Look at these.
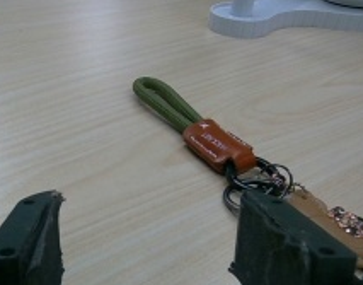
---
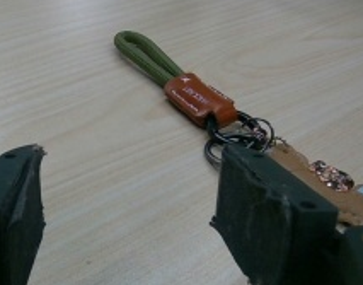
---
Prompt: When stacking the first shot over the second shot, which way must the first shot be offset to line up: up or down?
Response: up

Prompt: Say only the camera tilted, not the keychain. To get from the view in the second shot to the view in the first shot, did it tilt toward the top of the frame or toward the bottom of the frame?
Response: toward the top of the frame

